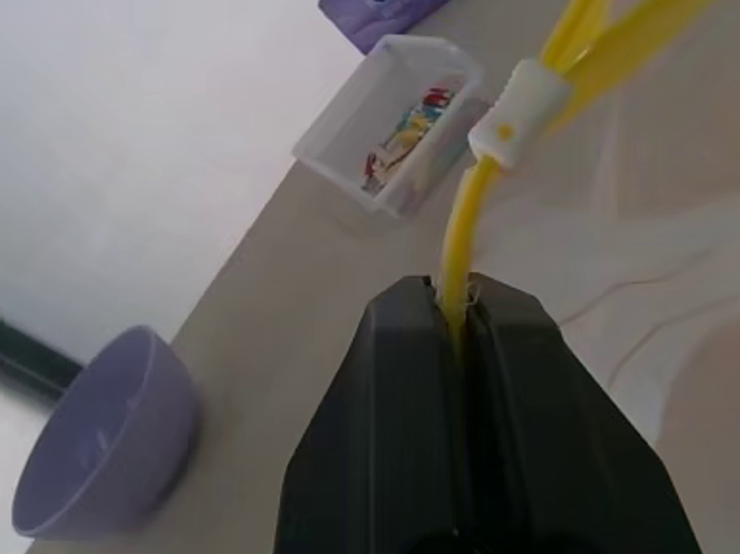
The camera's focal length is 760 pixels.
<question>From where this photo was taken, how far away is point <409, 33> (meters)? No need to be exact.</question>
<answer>I'd say 0.63 meters.</answer>
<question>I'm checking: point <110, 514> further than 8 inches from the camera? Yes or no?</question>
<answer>Yes.</answer>
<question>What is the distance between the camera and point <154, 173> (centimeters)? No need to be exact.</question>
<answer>Roughly 83 centimeters from the viewpoint.</answer>
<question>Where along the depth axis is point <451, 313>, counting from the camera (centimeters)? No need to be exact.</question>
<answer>Somewhere near 9 centimeters.</answer>
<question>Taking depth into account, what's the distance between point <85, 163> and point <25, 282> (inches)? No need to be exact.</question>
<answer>Estimated: 6 inches.</answer>
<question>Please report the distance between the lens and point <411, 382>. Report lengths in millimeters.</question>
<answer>Estimated at 71 millimeters.</answer>
